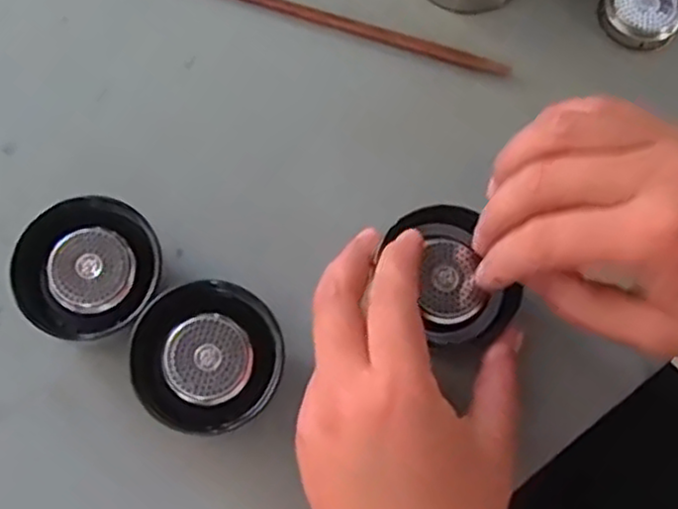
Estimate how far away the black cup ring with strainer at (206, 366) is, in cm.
33.5
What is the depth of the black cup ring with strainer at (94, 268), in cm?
34.3
